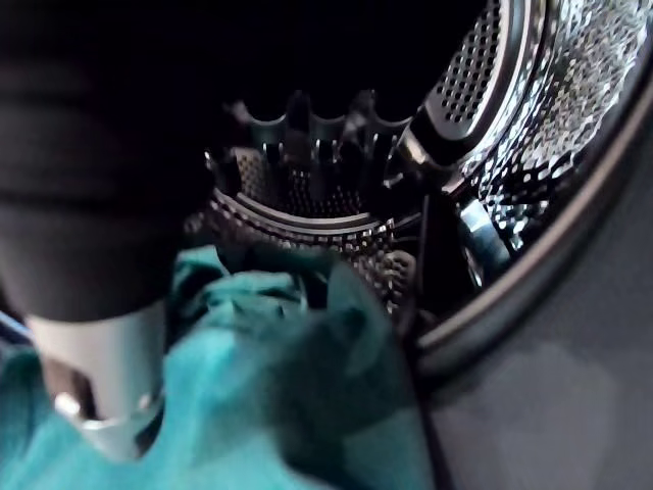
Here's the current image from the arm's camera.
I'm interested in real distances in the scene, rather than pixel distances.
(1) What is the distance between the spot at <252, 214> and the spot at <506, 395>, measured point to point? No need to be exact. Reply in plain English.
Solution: The distance is about 47 cm.
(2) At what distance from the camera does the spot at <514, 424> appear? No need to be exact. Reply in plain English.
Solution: The spot at <514, 424> sits about 9 cm away.
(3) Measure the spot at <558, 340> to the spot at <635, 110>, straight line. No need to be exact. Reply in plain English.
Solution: Estimated: 6 cm.
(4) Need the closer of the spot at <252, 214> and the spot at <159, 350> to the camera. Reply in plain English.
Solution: Looks like the spot at <159, 350>.
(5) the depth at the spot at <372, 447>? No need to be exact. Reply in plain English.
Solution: 9 cm.
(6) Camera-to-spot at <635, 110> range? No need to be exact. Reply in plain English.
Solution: Maybe 8 cm.
